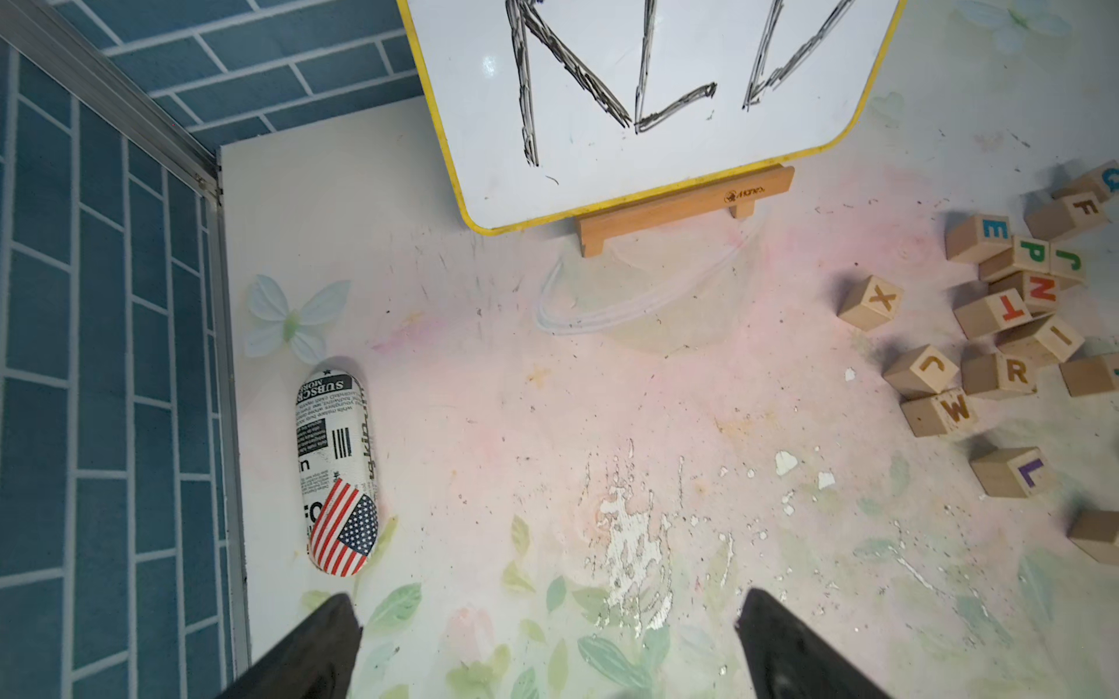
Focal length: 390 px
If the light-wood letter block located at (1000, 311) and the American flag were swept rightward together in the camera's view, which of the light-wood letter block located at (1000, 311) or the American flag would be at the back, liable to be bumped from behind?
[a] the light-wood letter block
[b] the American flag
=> [b] the American flag
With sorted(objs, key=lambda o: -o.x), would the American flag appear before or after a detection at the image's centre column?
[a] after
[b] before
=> [a] after
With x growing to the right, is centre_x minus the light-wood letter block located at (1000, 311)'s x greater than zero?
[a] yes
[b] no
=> [b] no
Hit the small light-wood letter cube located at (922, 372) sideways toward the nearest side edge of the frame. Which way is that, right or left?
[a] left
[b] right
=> [b] right
